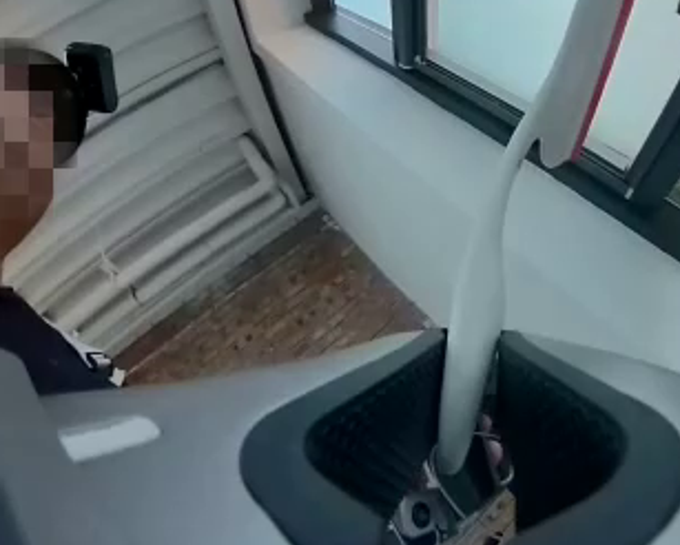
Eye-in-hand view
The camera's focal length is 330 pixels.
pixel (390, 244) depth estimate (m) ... 1.4
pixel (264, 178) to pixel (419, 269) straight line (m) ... 1.0
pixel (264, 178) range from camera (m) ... 1.8
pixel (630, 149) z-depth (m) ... 0.5
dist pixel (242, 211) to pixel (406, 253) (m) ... 0.9
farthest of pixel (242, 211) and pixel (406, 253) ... pixel (242, 211)
